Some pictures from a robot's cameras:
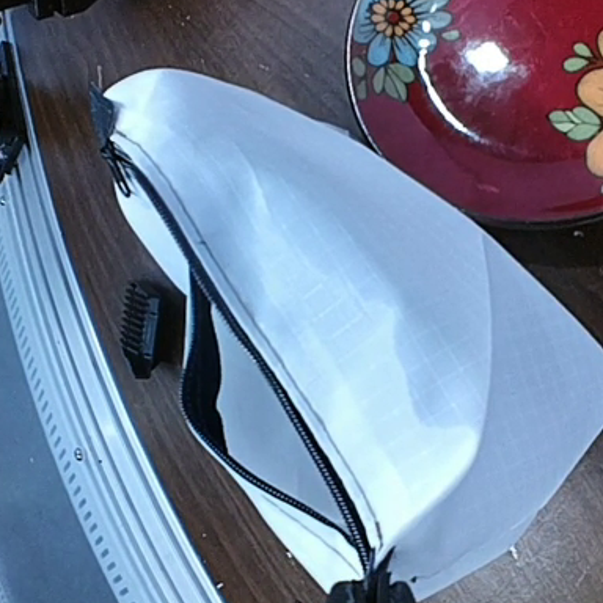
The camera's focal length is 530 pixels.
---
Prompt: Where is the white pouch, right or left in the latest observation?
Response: right

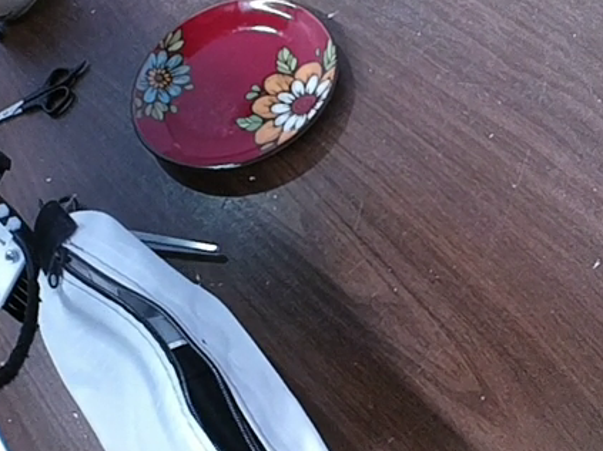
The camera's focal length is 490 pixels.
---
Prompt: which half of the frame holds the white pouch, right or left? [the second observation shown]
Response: left

